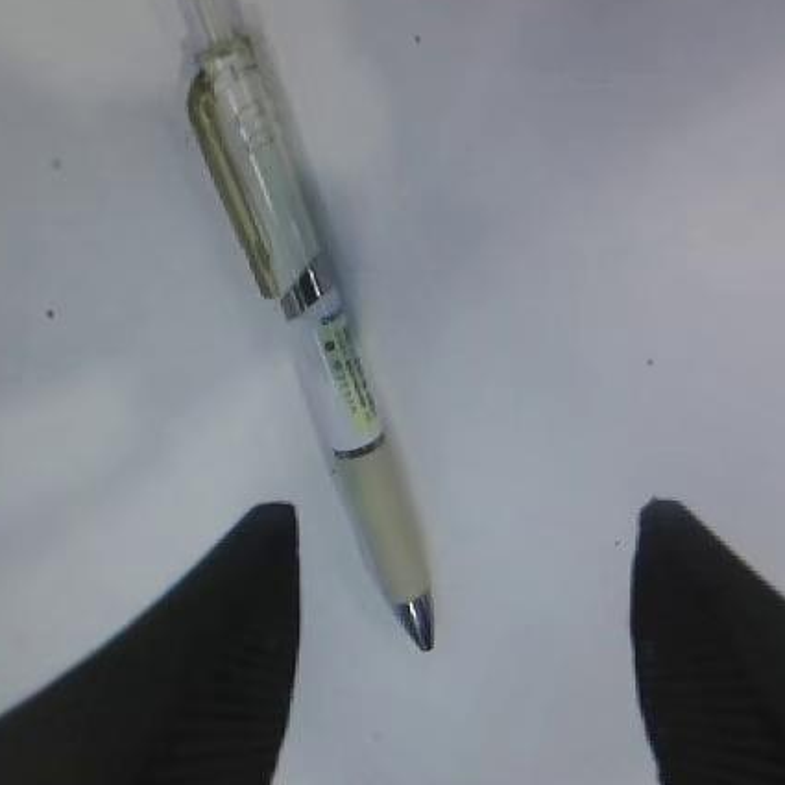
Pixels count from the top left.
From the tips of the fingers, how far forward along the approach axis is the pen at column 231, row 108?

6.8 cm

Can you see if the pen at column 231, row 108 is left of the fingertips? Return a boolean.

true

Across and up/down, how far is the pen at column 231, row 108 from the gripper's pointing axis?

left 4.3 cm, then up 5.1 cm

